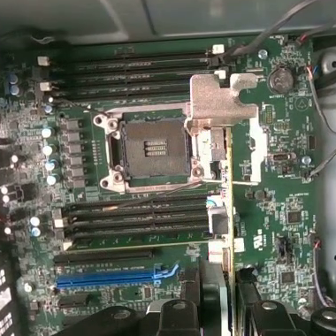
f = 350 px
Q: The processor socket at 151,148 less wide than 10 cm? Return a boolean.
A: True
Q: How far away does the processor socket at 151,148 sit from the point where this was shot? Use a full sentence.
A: Looking through the camera, the processor socket at 151,148 is about 12.1 in away.
